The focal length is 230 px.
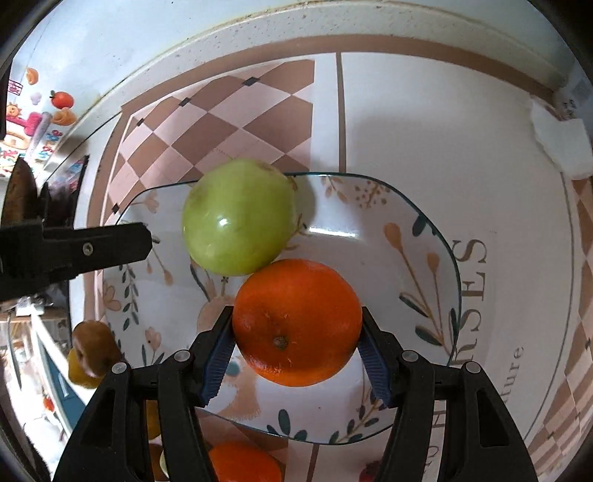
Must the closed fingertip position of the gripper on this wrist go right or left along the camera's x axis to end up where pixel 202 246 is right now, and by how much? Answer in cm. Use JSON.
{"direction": "left", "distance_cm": 4.2}

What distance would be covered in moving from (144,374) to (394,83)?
241mm

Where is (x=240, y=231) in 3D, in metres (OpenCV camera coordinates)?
(-0.022, -0.008, 0.091)

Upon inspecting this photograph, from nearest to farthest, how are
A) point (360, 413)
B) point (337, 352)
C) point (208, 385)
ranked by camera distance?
point (208, 385) → point (337, 352) → point (360, 413)

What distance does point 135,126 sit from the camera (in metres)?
0.219

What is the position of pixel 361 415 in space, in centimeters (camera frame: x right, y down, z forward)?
(4.0, 9.9, 10.8)

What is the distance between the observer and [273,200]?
0.093 m

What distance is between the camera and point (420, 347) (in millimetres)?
106

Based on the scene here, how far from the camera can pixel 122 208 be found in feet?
0.670

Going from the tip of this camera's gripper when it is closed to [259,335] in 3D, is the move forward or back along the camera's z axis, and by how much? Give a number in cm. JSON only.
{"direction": "back", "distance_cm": 4.3}

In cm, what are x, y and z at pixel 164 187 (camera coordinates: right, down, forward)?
(-9.8, -4.8, 14.8)

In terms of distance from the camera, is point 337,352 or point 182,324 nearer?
point 337,352

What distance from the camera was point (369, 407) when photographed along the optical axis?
11.0cm

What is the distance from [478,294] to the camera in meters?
0.114

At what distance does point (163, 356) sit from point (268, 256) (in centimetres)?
14.4

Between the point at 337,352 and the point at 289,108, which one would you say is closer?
the point at 337,352

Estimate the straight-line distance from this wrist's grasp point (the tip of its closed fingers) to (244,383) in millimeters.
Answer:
67

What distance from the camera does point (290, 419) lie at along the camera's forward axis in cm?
11.8

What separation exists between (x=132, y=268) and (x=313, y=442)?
206 millimetres

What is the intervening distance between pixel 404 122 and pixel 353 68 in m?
0.072

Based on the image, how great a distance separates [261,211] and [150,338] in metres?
0.167

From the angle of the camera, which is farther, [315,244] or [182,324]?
[182,324]

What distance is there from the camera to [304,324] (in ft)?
0.276

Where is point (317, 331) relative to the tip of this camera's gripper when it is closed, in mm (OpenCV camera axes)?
(7, -6, -46)

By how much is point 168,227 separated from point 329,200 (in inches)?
5.10

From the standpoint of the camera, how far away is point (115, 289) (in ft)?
0.554

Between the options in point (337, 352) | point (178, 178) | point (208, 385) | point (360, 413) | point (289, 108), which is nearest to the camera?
point (208, 385)
